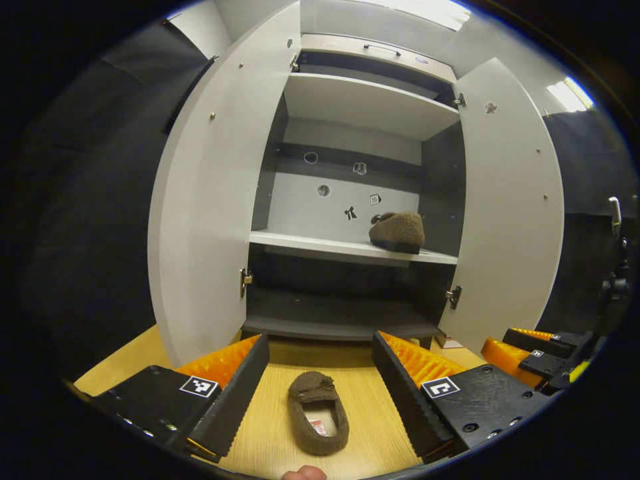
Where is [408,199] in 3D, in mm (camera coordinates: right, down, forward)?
(317, -169, 709)

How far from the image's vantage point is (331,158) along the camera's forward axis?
0.676 m

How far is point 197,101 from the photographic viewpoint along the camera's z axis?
0.136 meters

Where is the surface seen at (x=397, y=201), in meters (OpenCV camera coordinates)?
(0.272, -0.155, 0.711)

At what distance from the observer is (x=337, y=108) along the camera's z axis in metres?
0.572

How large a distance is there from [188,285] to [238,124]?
0.255m

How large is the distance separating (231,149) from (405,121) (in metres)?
0.609

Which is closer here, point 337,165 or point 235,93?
point 235,93

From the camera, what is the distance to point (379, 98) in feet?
1.573

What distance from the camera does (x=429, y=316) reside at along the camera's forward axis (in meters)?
0.507

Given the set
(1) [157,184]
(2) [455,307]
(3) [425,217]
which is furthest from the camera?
(3) [425,217]

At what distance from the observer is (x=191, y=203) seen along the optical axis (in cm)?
18.9

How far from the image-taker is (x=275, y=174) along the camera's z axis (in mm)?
674

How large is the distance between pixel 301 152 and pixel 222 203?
0.489 metres

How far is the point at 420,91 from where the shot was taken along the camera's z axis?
0.580 meters

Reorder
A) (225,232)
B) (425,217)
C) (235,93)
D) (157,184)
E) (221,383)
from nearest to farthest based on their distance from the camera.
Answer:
(221,383)
(157,184)
(235,93)
(225,232)
(425,217)

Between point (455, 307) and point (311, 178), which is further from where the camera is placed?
point (311, 178)

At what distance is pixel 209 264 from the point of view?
25.3 centimetres

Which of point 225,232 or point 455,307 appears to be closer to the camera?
point 225,232

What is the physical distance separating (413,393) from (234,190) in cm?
34.8

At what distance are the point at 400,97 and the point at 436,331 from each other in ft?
2.409

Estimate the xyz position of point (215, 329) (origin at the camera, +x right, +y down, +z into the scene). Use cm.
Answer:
(-16.1, 15.3, 27.2)

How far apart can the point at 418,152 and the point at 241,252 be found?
0.716 metres
